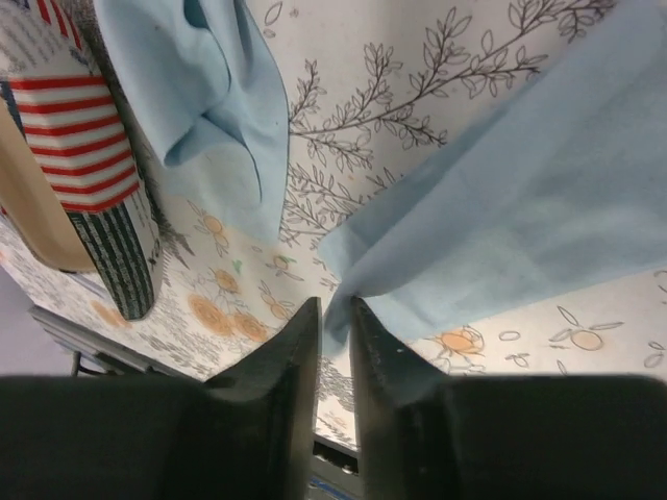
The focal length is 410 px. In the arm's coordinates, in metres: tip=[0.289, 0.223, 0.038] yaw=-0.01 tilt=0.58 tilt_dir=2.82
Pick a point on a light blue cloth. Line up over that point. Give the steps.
Light blue cloth: pixel (198, 73)
Where the gripper would land: (349, 288)
Error right in the image ≈ -0.073 m
Error up in the image ≈ 0.065 m
Image right, in the arm's axes = (cos(yaw), sin(yaw)) = (cos(-0.01), sin(-0.01)) = (1.000, -0.010)
Image up, in the arm's axes = (-sin(yaw), cos(yaw)) = (0.010, 1.000)
Move = error right × image right + error up × image up = -0.073 × (1.000, -0.010) + 0.065 × (0.010, 1.000) = (-0.072, 0.066) m
Target = tip + move = (0.289, 0.223) + (-0.072, 0.066) = (0.217, 0.289) m
Distance to move = √((-0.072)² + 0.066²) = 0.098 m
Lined up to begin with (within 0.02 m)? 0.098 ≥ 0.02, so no
